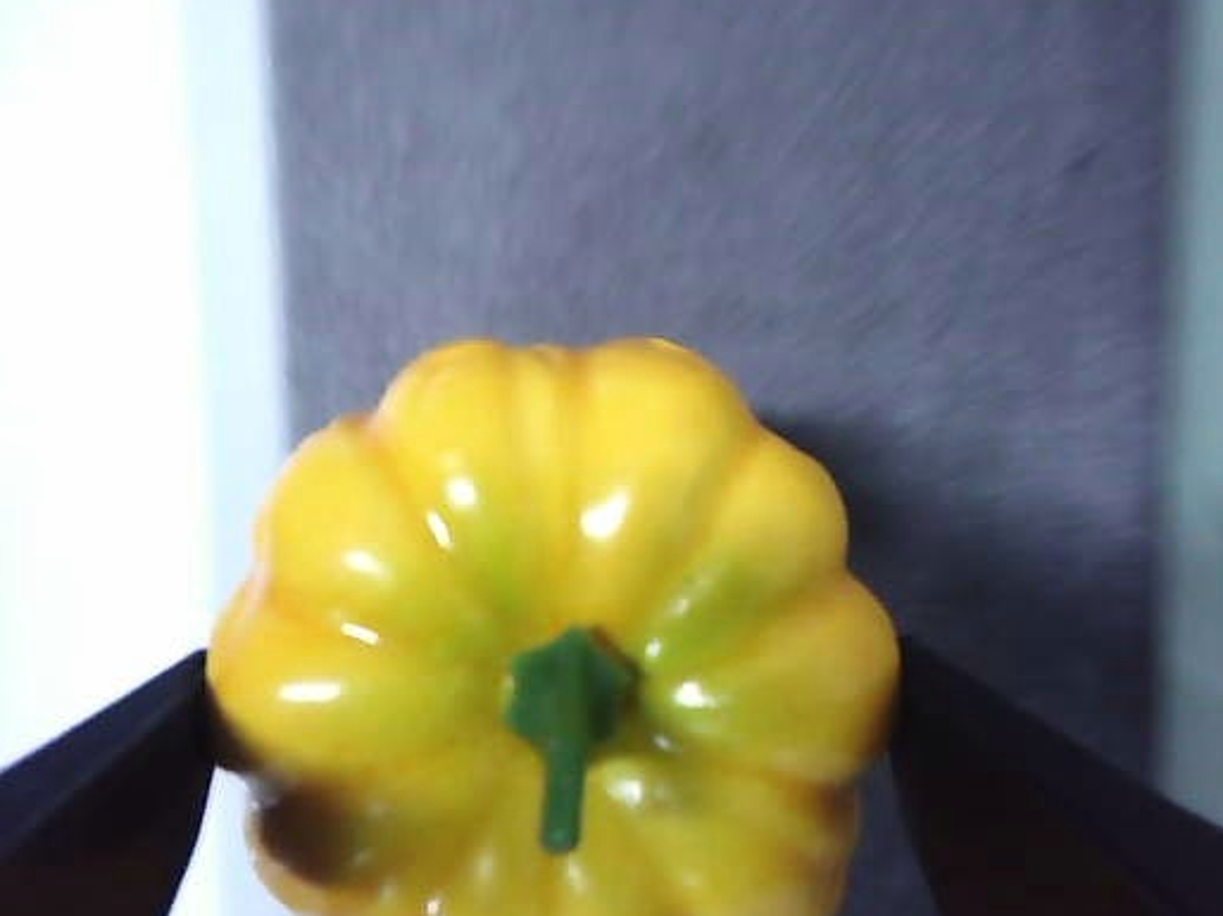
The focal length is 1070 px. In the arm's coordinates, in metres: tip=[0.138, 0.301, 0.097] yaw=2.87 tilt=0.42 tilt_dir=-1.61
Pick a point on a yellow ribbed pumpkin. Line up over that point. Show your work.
Yellow ribbed pumpkin: at (555, 669)
Going straight down, the gripper lands at: (558, 682)
Gap right in the image ≈ 0.002 m
Gap up in the image ≈ 0.007 m
Image right, in the arm's axes = (cos(yaw), sin(yaw)) = (cos(2.87), sin(2.87)) = (-0.963, 0.268)
Image up, in the arm's axes = (-sin(yaw), cos(yaw)) = (-0.268, -0.963)
Move = gap right * image right + gap up * image up = 0.002 * (-0.963, 0.268) + 0.007 * (-0.268, -0.963) = (-0.004, -0.006) m
New position = tip + move = (0.138, 0.301) + (-0.004, -0.006) = (0.134, 0.295) m
Distance to move = sqrt((-0.004)^2 + (-0.006)^2) = 0.007 m
Lined up already (within 0.02 m)? 0.007 < 0.02, so yes
